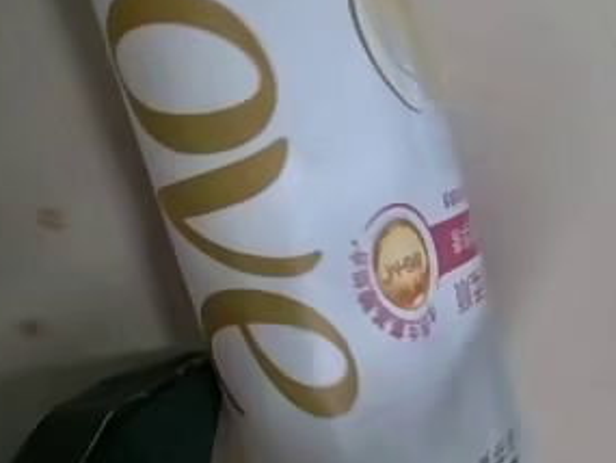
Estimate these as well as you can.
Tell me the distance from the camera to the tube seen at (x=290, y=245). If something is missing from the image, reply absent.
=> Roughly 88 mm.
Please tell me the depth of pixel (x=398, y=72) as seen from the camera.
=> Roughly 100 mm from the viewpoint.
